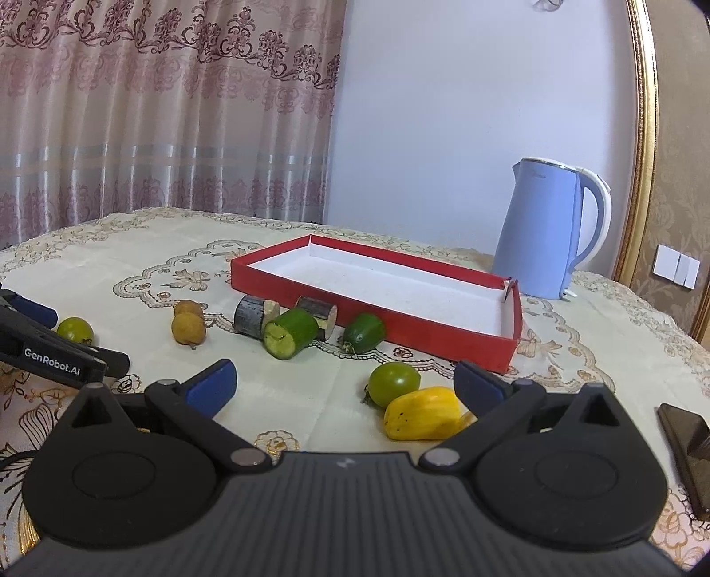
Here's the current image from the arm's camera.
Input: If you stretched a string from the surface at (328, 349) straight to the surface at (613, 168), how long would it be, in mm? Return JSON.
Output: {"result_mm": 1066}
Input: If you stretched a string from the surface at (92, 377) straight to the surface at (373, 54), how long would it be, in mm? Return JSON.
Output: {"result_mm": 1497}
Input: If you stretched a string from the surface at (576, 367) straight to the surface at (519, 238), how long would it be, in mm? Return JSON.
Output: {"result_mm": 275}
